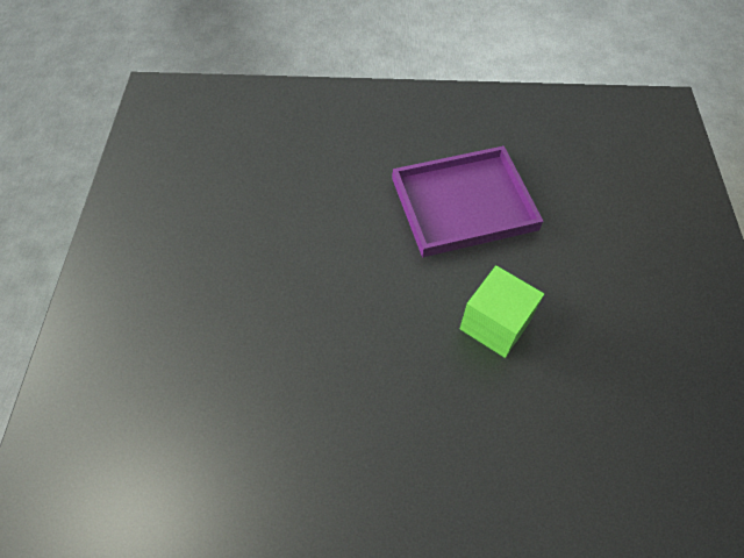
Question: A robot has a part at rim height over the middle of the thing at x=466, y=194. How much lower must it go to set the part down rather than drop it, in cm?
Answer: About 0.9 cm

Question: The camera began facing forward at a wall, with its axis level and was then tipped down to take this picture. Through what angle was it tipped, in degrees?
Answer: About 59 degrees

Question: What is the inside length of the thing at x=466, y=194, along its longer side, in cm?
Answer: About 9.6 cm

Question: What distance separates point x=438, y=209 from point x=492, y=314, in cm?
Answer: About 12.8 cm

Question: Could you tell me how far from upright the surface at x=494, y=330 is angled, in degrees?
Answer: About 0 degrees

